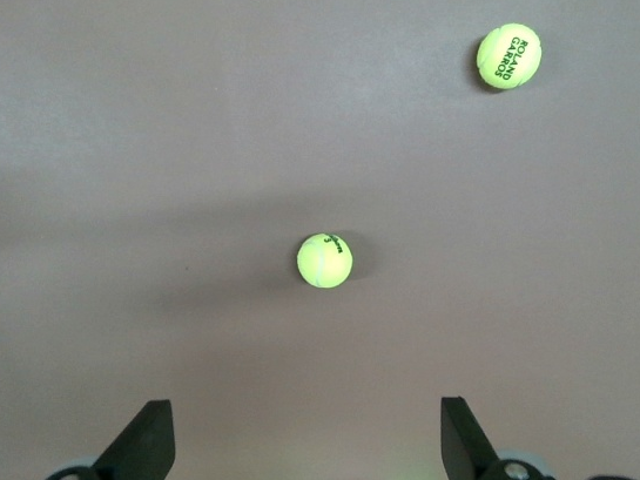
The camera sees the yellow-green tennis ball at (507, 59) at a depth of 48.5 cm.
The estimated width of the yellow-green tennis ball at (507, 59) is 6.6 cm.
